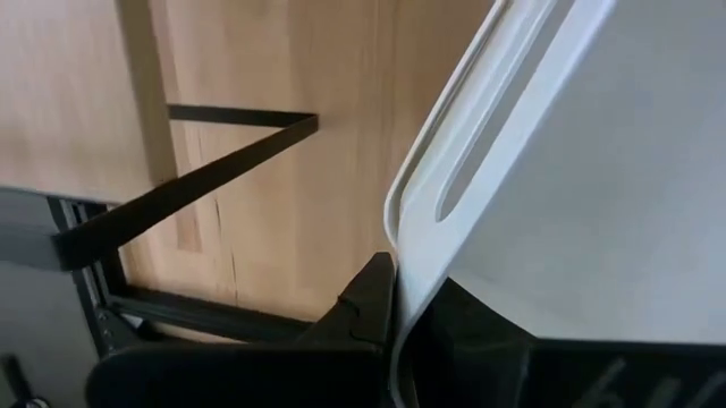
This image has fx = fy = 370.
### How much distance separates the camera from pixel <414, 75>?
Its depth is about 22.4 cm.

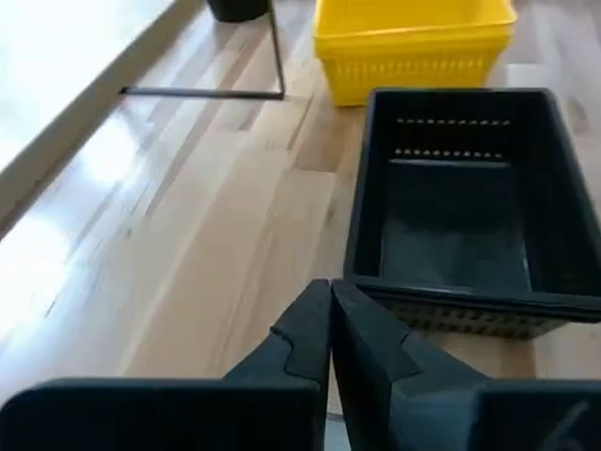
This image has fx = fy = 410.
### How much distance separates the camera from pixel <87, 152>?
Its depth is about 38.7 cm.

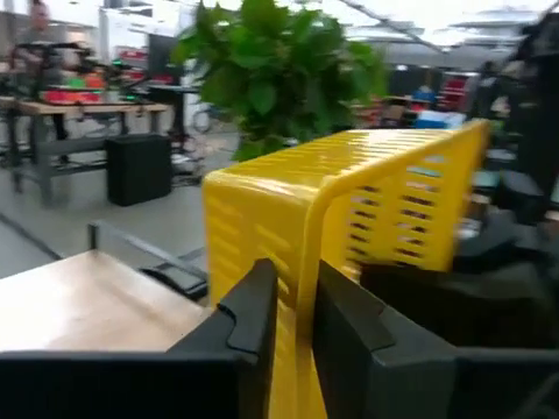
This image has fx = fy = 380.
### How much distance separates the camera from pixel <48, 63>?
Its depth is about 313.4 cm.

